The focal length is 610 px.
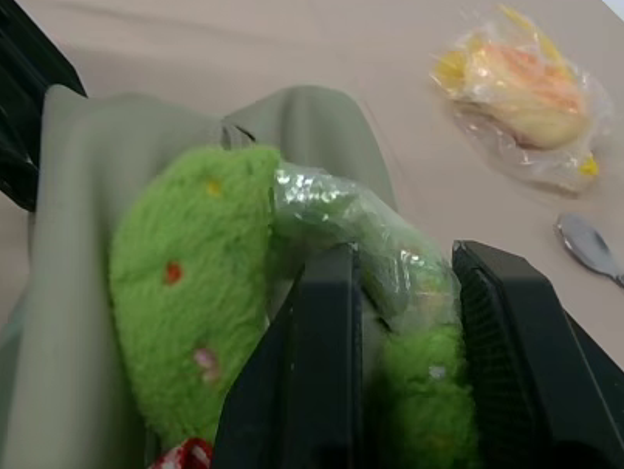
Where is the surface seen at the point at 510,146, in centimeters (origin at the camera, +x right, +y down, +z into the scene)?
(13.2, -5.9, 39.7)

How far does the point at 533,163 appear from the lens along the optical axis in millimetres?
392

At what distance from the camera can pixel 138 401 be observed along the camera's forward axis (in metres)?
0.095

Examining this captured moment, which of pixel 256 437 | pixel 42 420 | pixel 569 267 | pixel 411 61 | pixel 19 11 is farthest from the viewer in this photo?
pixel 411 61

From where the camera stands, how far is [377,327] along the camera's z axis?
0.090 meters

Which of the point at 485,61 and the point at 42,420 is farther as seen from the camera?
the point at 485,61

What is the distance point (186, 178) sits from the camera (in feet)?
0.331

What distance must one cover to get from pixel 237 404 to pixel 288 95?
99 mm

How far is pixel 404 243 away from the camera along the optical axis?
9.6 cm

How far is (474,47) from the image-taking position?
0.405 metres

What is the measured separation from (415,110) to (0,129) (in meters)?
0.303

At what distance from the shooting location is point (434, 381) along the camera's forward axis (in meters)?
0.080

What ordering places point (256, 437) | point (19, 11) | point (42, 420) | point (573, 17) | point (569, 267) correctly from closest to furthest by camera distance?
point (256, 437) < point (42, 420) < point (19, 11) < point (569, 267) < point (573, 17)

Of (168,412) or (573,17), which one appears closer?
(168,412)

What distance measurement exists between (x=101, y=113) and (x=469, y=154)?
30.3cm

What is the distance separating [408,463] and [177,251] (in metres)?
0.046

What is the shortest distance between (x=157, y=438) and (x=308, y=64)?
13.32 inches

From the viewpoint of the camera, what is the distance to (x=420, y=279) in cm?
9.2

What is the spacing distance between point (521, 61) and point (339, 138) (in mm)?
308

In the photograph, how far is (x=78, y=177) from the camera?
0.349 ft

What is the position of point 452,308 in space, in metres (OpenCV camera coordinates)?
(0.021, 0.011, 0.089)

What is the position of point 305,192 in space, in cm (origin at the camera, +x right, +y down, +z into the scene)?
(-0.1, -0.7, 10.0)

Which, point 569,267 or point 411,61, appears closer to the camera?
point 569,267
